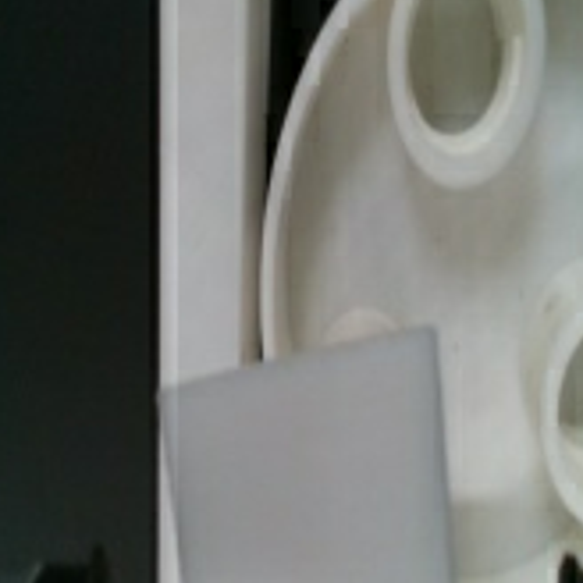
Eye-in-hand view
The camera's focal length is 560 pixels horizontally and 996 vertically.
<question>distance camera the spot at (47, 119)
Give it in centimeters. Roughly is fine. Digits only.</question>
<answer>17</answer>
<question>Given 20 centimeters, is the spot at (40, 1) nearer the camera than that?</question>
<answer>yes</answer>
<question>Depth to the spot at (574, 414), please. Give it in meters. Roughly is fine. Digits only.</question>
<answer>0.15</answer>
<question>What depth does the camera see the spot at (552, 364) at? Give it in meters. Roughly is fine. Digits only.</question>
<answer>0.13</answer>
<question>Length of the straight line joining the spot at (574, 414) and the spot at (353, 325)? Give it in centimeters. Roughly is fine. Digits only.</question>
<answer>6</answer>
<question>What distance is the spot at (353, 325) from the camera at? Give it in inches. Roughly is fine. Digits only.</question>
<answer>6</answer>
